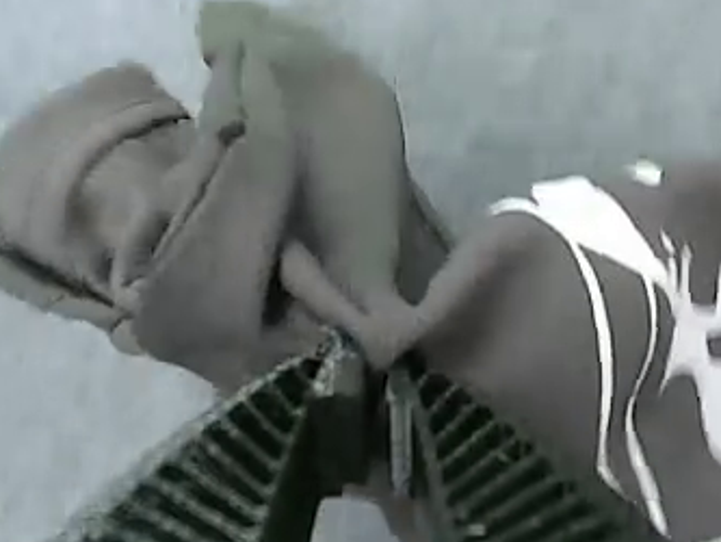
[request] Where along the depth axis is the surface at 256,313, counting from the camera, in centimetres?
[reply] Estimated at 14.8 centimetres.
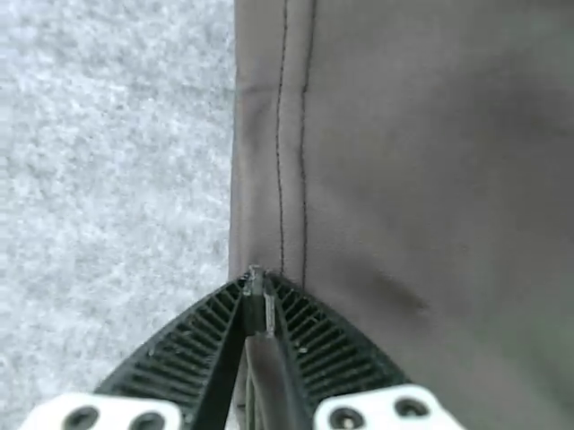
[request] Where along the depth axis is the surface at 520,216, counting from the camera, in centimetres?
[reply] Estimated at 11.5 centimetres.
